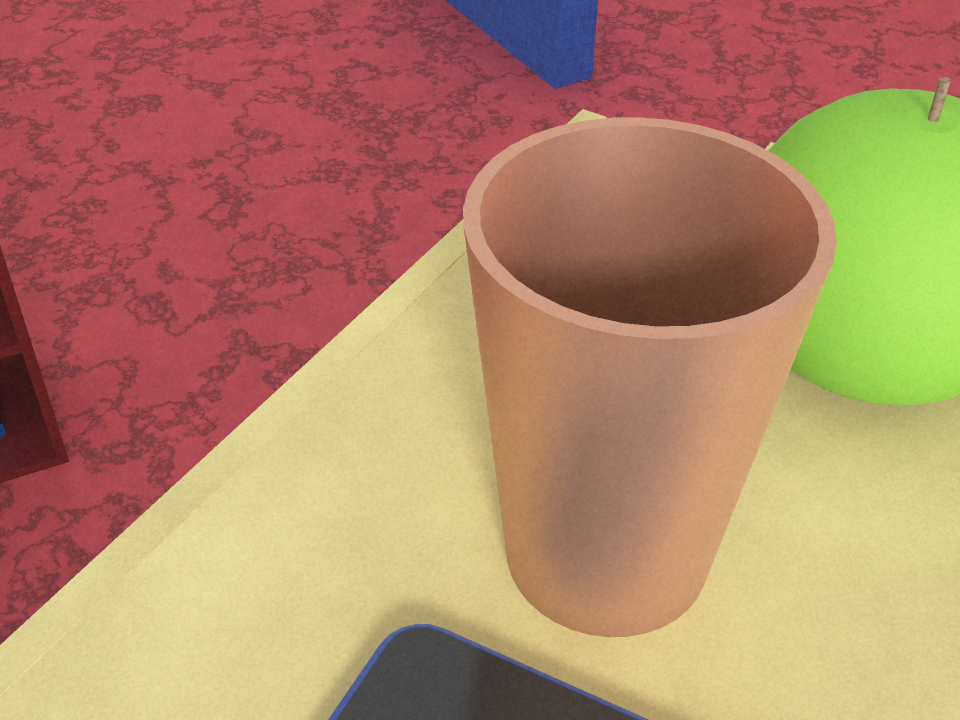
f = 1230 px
**Question:** I'd like the real length of the cup located at (x=624, y=402), please.
**Answer:** ~4.1 in.

**Question:** distance from camera to the cup located at (x=624, y=402)?
**Answer:** ~8.1 in.

**Question:** would the cup located at (x=624, y=402) be more than 4.3 in across
Yes or no?
**Answer:** No.

